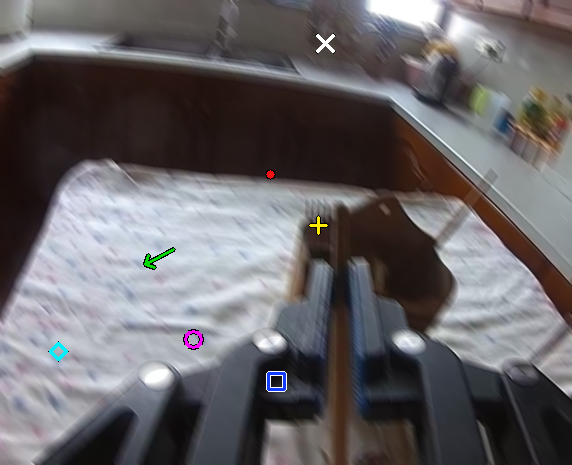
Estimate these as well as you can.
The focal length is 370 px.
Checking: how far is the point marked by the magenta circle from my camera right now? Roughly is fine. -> Approx. 380mm.
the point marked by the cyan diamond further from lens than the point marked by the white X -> No.
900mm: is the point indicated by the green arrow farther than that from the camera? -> No.
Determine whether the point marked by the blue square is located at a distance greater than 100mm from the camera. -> No.
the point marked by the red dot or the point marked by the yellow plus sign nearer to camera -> The point marked by the yellow plus sign.
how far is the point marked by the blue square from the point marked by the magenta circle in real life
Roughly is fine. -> Approx. 332mm.
